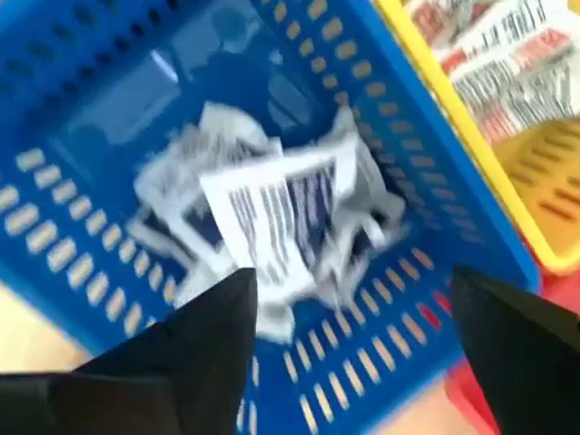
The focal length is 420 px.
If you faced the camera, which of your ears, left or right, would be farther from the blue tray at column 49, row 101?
left
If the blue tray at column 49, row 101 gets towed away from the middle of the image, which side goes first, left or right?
left
